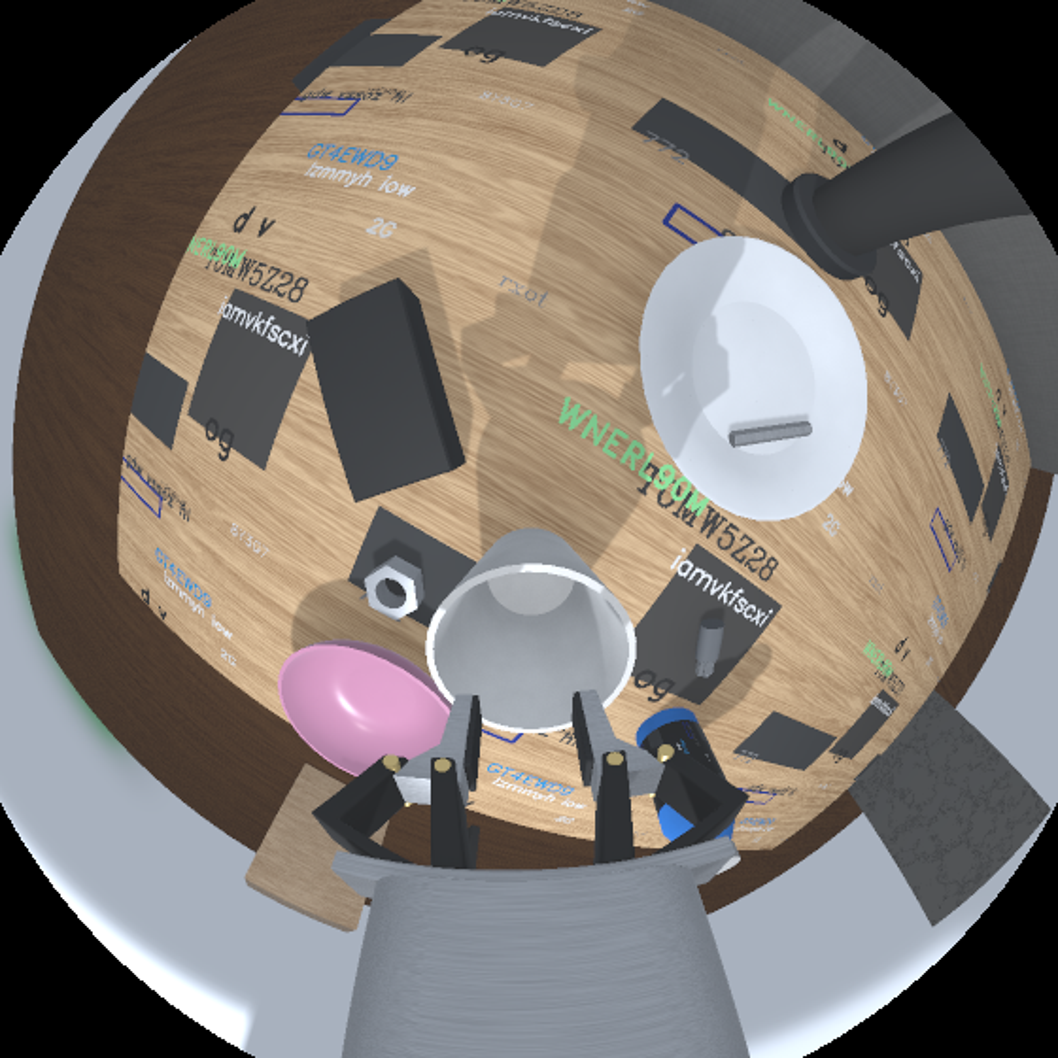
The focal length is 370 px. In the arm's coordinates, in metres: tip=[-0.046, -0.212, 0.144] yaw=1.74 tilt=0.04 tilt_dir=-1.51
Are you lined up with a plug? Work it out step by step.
Plug: at (709, 647)
Where the gripper would land: (528, 586)
Gap right in the picture: about 0.123 m
Gap up in the picture: about -0.047 m
Picture right, in the arm's axes = (cos(yaw), sin(yaw)) = (cos(1.74), sin(1.74)) = (-0.168, 0.986)
Picture up, in the arm's axes = (-sin(yaw), cos(yaw)) = (-0.986, -0.168)
Move = gap right * picture right + gap up * picture up = 0.123 * (-0.168, 0.986) + (-0.047) * (-0.986, -0.168) = (0.026, 0.129) m
New position = tip + move = (-0.046, -0.212) + (0.026, 0.129) = (-0.020, -0.083) m
Length of the move = sqrt(0.026^2 + 0.129^2) = 0.132 m
Lined up (within 0.02 m)? 0.132 >= 0.02, so no
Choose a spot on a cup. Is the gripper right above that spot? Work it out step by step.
Cup: at (529, 635)
Where the gripper would land: (528, 586)
Gap right in the picture: about 0.000 m
Gap up in the picture: about -0.022 m
Picture right, in the arm's axes = (cos(yaw), sin(yaw)) = (cos(1.74), sin(1.74)) = (-0.168, 0.986)
Picture up, in the arm's axes = (-sin(yaw), cos(yaw)) = (-0.986, -0.168)
Move = gap right * picture right + gap up * picture up = 0.000 * (-0.168, 0.986) + (-0.022) * (-0.986, -0.168) = (0.022, 0.004) m
New position = tip + move = (-0.046, -0.212) + (0.022, 0.004) = (-0.024, -0.208) m
Length of the move = sqrt(0.022^2 + 0.004^2) = 0.022 m
Lined up (within 0.02 m)? 0.022 >= 0.02, so no
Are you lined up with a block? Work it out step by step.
Block: at (384, 392)
Where the gripper would land: (528, 586)
Gap right in the picture: about -0.066 m
Gap up in the picture: about 0.115 m
Picture right, in the arm's axes = (cos(yaw), sin(yaw)) = (cos(1.74), sin(1.74)) = (-0.168, 0.986)
Picture up, in the arm's axes = (-sin(yaw), cos(yaw)) = (-0.986, -0.168)
Move = gap right * picture right + gap up * picture up = -0.066 * (-0.168, 0.986) + 0.115 * (-0.986, -0.168) = (-0.102, -0.084) m
New position = tip + move = (-0.046, -0.212) + (-0.102, -0.084) = (-0.148, -0.296) m
Length of the move = sqrt((-0.102)^2 + (-0.084)^2) = 0.132 m
Lined up (within 0.02 m)? 0.132 >= 0.02, so no
